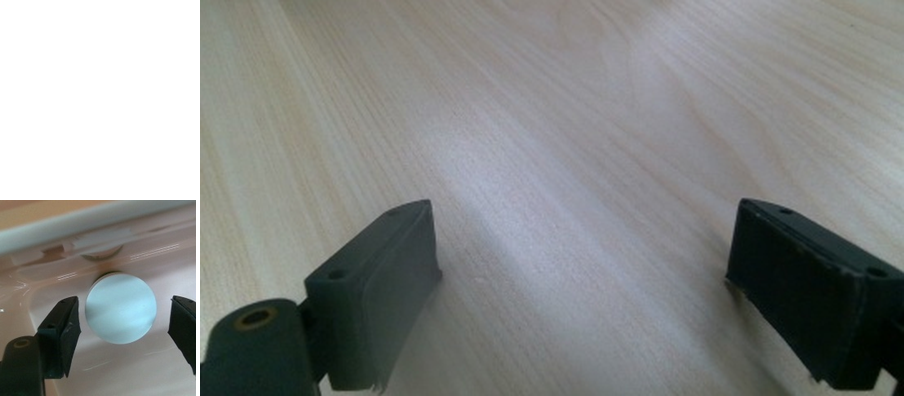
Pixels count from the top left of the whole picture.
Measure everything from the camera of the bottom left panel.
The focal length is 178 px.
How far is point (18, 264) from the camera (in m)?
0.138
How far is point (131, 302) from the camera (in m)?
0.100
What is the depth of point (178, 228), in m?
0.141
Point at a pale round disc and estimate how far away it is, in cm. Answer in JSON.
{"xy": [121, 308], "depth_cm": 10.0}
